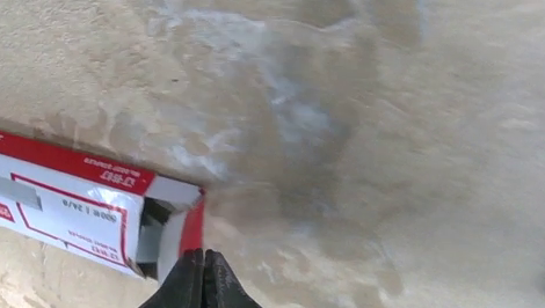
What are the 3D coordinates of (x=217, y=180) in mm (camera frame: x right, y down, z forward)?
(-17, 8, 149)

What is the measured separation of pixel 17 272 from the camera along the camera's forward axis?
21.6 cm

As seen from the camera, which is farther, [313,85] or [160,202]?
[160,202]

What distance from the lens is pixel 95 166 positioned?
0.501 ft

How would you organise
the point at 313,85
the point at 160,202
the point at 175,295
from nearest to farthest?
the point at 175,295
the point at 313,85
the point at 160,202

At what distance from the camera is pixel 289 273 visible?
0.542 feet

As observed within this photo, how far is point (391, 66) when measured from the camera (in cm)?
11.6

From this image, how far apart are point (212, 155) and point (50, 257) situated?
0.10 metres

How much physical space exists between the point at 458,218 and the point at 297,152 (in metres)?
0.04

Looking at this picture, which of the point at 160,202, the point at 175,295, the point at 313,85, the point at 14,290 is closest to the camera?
the point at 175,295

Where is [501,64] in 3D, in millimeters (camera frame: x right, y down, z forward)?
(46, -18, 110)

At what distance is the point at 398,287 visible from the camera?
155mm

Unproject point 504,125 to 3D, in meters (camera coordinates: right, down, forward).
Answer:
(0.050, -0.006, 0.117)

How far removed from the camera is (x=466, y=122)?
119mm

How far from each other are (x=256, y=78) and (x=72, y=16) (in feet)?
0.17

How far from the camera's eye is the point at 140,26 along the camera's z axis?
0.412 feet

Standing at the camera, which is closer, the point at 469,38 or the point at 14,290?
the point at 469,38

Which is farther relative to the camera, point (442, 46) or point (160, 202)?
point (160, 202)

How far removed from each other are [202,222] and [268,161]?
0.03 metres

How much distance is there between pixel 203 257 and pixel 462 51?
0.256ft

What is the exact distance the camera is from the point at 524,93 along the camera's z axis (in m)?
0.11

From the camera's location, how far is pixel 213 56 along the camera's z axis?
0.412 feet

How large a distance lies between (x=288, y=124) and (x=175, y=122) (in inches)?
1.27
